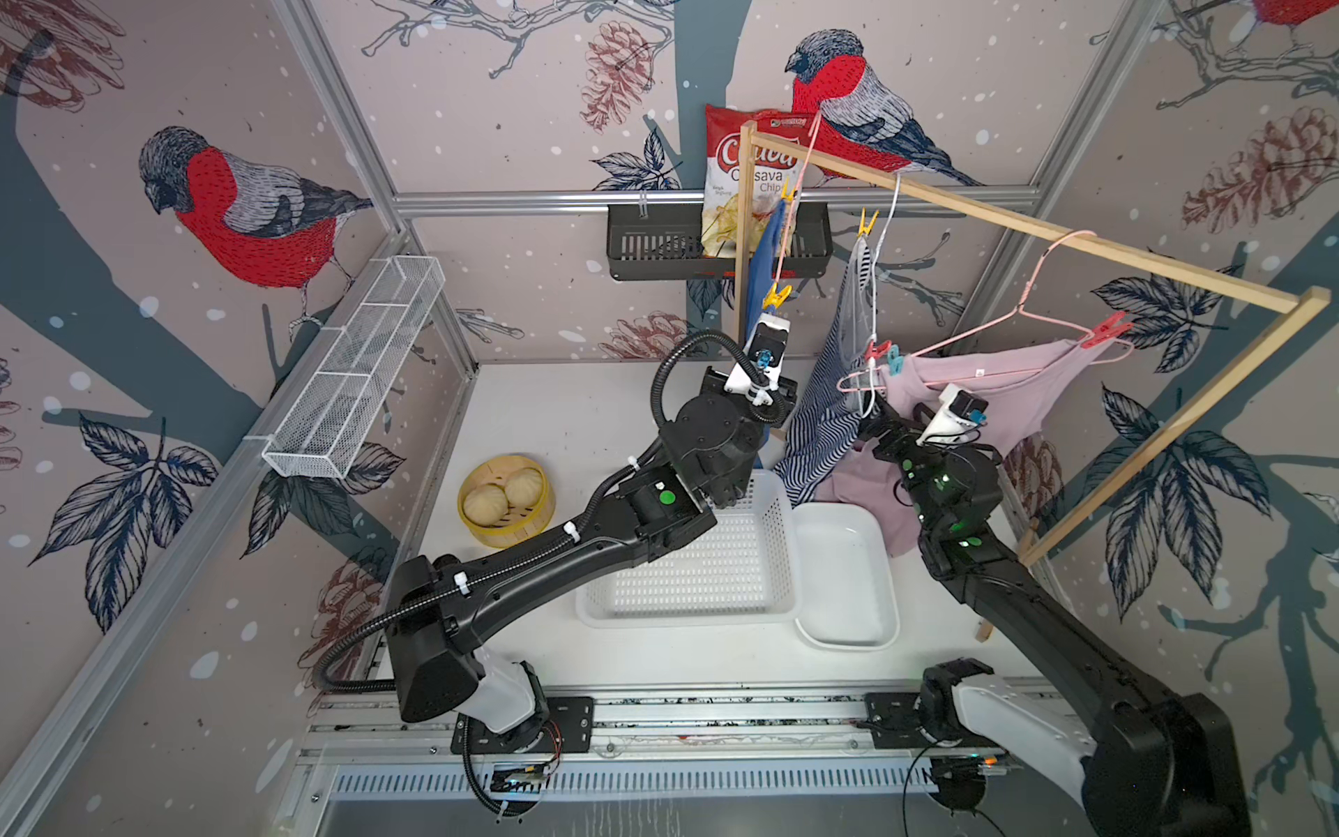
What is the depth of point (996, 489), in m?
0.571
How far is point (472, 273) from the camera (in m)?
1.093
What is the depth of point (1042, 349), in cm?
69.3
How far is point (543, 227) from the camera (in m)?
1.027
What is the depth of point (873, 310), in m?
0.668
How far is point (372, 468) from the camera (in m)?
0.918
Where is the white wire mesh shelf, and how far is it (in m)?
(318, 435), 0.708 m
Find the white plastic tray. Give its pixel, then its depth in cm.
(841, 589), 88.2 cm
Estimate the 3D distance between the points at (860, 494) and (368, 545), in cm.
90.3
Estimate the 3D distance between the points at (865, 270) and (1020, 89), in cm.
38.0
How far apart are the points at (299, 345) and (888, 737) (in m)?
1.036
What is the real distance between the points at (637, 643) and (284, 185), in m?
0.880
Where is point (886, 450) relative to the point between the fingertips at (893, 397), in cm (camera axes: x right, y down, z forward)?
-3.9, 7.3, -7.2
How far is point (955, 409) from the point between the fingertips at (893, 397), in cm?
12.2
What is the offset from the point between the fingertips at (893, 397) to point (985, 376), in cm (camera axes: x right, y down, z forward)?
9.9, -2.9, -6.9
